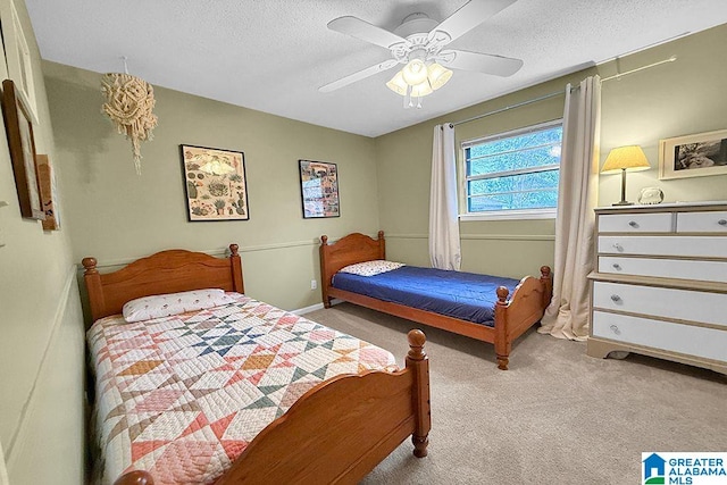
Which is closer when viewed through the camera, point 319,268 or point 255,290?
point 255,290

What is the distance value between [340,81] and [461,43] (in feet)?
2.98

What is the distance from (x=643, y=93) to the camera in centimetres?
229

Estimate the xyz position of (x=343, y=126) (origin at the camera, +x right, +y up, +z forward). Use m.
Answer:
(-0.26, 1.50, 3.76)

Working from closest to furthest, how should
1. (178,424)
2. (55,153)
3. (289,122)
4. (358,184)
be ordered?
(178,424), (55,153), (289,122), (358,184)

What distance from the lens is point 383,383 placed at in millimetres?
1228

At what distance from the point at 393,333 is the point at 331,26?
8.29 ft

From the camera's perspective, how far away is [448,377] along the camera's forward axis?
2113 mm

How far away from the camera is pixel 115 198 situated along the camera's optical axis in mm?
2326

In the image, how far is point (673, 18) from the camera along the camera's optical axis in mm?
1850

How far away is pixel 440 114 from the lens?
3488 mm

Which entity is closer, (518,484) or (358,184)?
(518,484)

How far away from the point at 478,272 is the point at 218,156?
10.0ft

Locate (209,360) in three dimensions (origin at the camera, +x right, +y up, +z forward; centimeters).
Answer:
(-77, -59, 145)

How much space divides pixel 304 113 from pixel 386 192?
1.60 metres

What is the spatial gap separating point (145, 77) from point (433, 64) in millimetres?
2244

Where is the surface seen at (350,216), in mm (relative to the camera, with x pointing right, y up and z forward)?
(-181, 362, 4020)

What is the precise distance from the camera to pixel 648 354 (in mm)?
2045

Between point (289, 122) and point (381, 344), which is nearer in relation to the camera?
point (381, 344)

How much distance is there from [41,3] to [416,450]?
298 cm

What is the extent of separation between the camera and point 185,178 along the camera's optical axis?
2645 millimetres

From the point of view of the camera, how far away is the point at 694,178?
2127 millimetres

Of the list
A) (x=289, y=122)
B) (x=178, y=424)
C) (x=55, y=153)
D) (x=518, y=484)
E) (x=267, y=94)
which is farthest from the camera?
(x=289, y=122)
